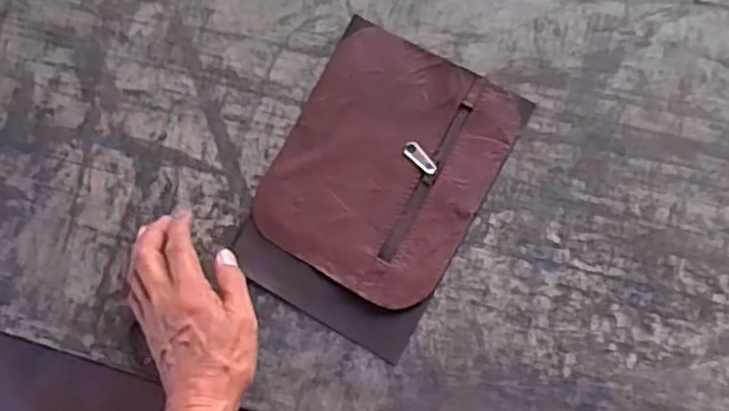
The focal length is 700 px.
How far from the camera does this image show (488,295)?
20.74 inches

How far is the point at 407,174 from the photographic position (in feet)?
1.769

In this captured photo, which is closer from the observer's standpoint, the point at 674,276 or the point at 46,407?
the point at 674,276

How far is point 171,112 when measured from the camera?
576mm

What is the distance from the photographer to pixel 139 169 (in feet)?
1.888

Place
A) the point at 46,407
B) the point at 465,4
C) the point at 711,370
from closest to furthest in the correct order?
1. the point at 711,370
2. the point at 465,4
3. the point at 46,407

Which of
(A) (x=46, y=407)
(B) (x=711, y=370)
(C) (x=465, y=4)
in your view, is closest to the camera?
(B) (x=711, y=370)

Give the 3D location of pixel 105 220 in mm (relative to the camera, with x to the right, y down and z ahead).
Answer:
(-214, 12, 574)

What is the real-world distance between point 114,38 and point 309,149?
0.648ft

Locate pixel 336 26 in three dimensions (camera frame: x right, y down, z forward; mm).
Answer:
(-23, -145, 566)

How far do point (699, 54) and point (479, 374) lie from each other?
0.964ft

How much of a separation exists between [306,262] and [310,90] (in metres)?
0.138

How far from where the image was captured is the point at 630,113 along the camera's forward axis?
526 mm

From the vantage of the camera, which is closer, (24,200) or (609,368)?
(609,368)

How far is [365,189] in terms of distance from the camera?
54.4 centimetres

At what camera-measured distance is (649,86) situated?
0.529 meters

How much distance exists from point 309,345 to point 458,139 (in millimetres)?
196

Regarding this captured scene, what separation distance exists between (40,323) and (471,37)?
1.385 ft

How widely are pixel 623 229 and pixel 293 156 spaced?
10.21 inches

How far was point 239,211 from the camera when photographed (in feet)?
1.831

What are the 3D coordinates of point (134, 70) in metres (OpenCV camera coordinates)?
(-0.194, -0.114, 0.586)

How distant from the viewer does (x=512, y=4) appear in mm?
551

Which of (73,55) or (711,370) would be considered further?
(73,55)
